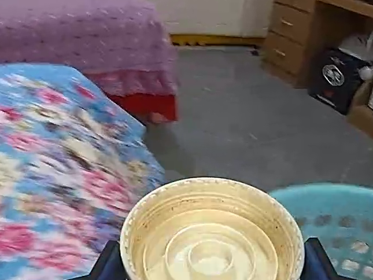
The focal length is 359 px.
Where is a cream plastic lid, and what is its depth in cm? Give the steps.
Location: (211, 256)
Endpoints: (123, 257), (303, 257)
Apparent size = 303 - 123 = 180 px
Real size ≈ 5.6 cm
Distance = focal length · real size / apparent size = 359 · 5.6 / 180 = 11.2 cm
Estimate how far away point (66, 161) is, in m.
0.265
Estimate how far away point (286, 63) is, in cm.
211.9
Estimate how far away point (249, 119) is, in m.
1.605
